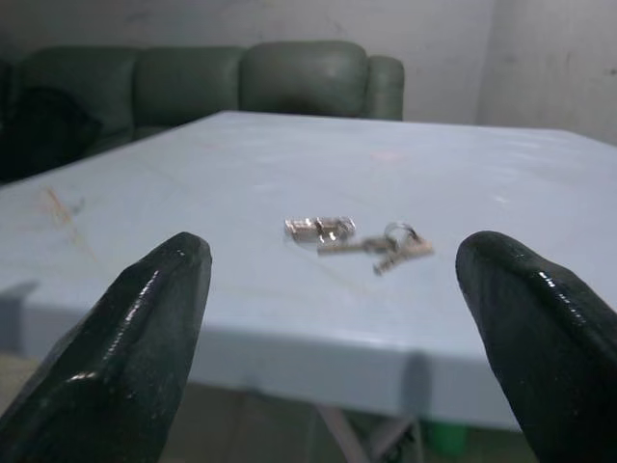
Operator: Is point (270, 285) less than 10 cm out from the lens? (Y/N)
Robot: N
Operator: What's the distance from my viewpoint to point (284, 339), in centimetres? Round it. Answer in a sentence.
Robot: The depth is 20 cm.
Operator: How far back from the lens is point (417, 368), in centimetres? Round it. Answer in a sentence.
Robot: The camera is 19 cm from point (417, 368).
